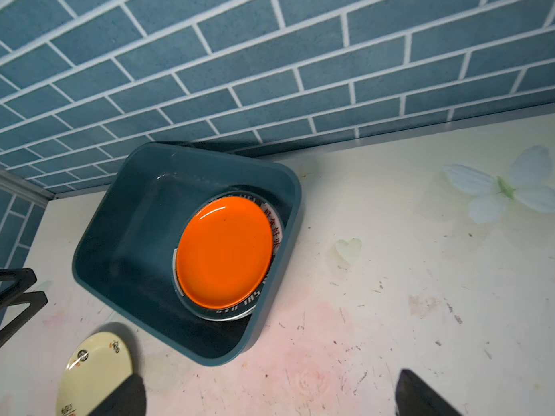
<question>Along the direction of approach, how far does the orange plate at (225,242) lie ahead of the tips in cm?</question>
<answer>28.6</answer>
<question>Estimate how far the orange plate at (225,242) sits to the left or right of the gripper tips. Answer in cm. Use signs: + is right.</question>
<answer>-5.8</answer>
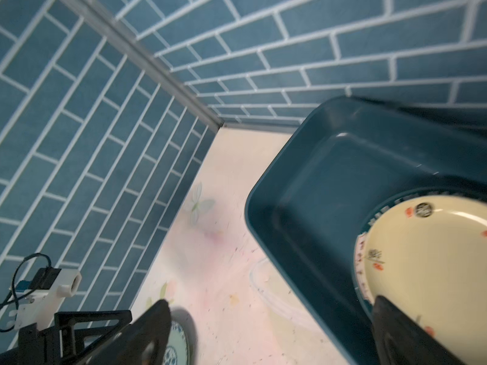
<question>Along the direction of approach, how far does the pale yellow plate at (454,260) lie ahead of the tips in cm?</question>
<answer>10.5</answer>
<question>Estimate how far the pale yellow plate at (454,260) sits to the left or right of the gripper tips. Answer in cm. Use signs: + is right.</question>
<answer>20.3</answer>
